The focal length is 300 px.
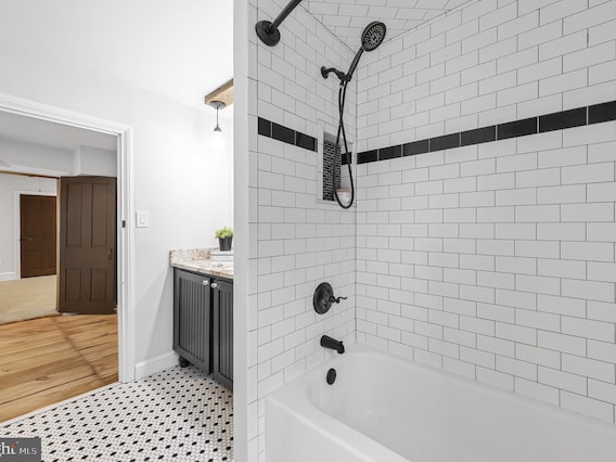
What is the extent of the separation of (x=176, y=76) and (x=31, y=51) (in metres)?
0.85

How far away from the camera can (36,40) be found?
1875 millimetres

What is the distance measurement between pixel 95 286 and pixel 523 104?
5.23 meters

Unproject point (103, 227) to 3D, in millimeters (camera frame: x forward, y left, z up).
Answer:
(4453, 2972, 56)

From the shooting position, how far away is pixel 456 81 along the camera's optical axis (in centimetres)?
148

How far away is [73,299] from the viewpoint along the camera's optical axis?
436 cm

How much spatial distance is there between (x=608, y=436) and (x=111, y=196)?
5358 mm

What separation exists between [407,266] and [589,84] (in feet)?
3.51

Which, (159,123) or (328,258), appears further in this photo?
(159,123)

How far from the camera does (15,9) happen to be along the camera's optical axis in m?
1.63

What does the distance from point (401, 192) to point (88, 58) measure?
2.24 meters

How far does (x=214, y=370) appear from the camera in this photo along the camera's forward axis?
219 cm

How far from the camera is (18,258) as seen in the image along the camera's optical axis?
6.69 metres

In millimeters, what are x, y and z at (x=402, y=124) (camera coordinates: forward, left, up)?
(1664, -529, 593)

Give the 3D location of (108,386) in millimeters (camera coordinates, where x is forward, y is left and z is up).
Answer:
(2289, 1487, -1166)

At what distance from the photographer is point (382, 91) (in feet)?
5.74

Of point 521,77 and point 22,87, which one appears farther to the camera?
point 22,87

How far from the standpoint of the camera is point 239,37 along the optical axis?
4.25 ft

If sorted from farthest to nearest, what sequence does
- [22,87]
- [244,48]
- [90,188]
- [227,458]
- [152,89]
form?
[90,188] > [152,89] > [22,87] > [227,458] > [244,48]

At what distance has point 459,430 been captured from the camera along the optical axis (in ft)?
4.57

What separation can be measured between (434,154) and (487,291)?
0.72m

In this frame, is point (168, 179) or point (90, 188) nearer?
point (168, 179)

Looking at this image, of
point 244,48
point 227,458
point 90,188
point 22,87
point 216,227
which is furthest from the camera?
point 90,188
